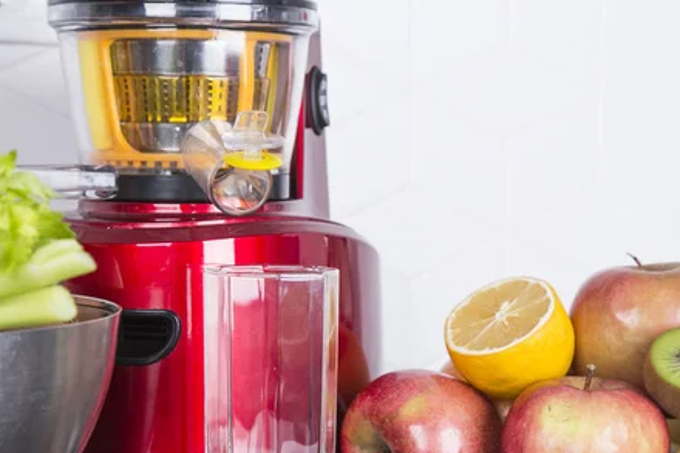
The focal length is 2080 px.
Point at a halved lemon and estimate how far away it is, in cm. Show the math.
Location: (510, 336)
Edge pixels: (447, 350), (571, 322)
Size in pixels = sqrt((571 - 447)**2 + (350 - 322)**2) = 127 px
Real size ~ 6.7 cm
Distance from the camera = focal length * real size / size in pixels = 2080 * 6.7 / 127 = 109.7 cm
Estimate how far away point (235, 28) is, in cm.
107.5
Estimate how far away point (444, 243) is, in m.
1.40
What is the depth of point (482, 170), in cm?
139.8
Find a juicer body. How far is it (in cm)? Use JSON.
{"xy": [173, 317], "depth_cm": 104.3}
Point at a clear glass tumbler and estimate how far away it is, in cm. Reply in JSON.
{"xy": [269, 418], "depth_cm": 101.8}
